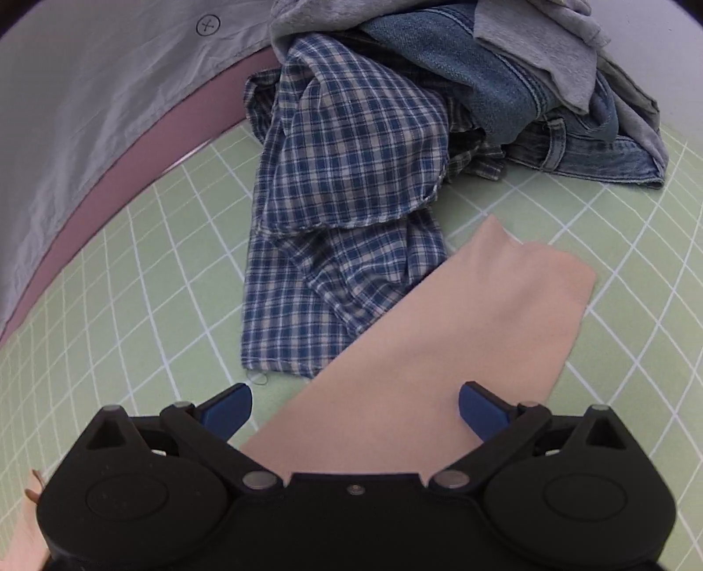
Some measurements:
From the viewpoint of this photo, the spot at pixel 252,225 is 21.5 cm away.
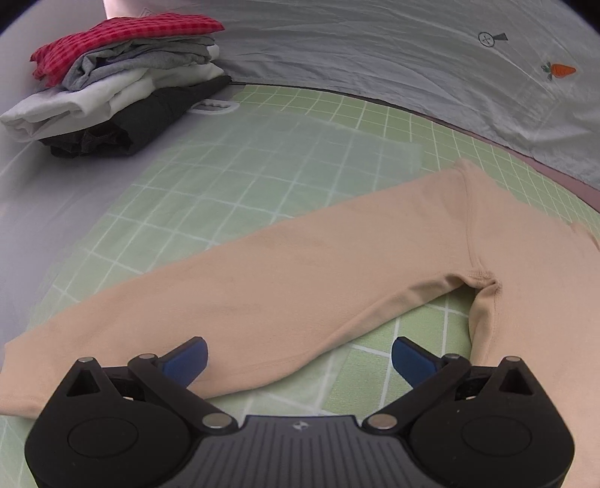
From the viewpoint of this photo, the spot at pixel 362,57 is 35.8 cm away.
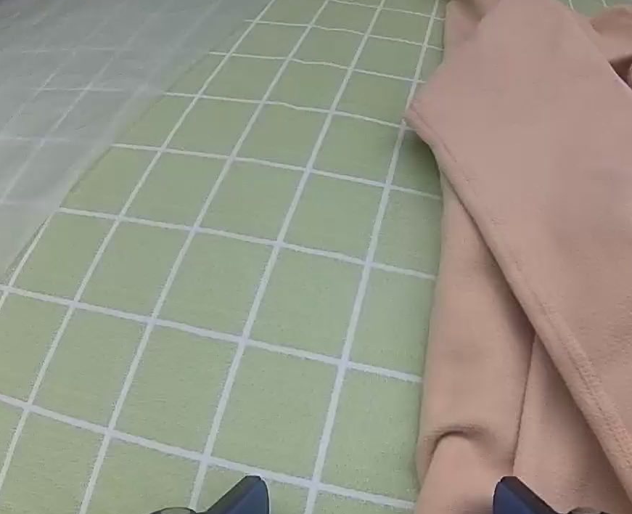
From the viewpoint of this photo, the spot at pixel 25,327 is 20.4 cm away.
